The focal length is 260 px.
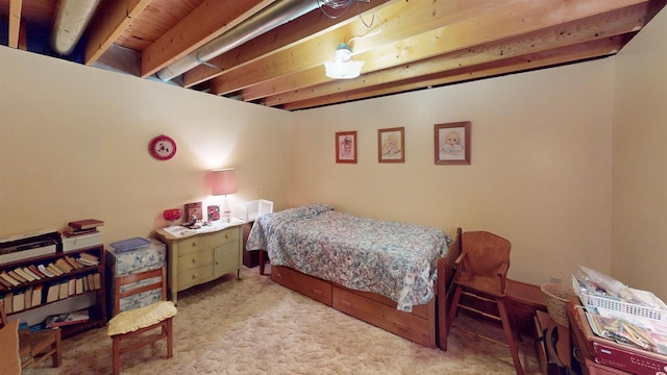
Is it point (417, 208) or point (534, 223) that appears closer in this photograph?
point (534, 223)

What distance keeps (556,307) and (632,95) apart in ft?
5.57

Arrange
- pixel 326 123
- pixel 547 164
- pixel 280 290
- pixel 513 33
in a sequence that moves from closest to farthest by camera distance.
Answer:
pixel 513 33 < pixel 547 164 < pixel 280 290 < pixel 326 123

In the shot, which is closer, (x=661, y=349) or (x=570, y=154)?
(x=661, y=349)

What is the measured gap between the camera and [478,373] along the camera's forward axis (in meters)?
1.92

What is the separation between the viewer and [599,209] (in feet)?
7.87

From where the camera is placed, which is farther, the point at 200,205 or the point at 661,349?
the point at 200,205

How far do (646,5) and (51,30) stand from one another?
14.6 feet

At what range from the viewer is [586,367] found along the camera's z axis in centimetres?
124

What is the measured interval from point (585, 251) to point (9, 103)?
206 inches

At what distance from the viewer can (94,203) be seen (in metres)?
2.62

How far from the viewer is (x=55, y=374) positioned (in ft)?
6.15

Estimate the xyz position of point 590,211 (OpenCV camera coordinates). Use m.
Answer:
(2.40, 0.23, 2.44)

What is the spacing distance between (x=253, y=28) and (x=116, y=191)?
7.51 ft

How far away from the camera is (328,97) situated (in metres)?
3.99

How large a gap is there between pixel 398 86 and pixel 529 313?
2.76 metres

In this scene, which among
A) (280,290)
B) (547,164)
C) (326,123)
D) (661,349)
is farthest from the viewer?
(326,123)

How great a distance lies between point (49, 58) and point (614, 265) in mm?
5326

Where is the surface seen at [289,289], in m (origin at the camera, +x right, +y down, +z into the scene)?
(-0.54, 1.24, 3.18)

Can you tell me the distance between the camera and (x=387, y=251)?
7.79ft

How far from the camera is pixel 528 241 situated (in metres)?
2.72

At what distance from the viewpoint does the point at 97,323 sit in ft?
7.90

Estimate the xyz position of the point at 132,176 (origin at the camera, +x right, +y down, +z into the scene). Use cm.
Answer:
(-220, -12, 286)
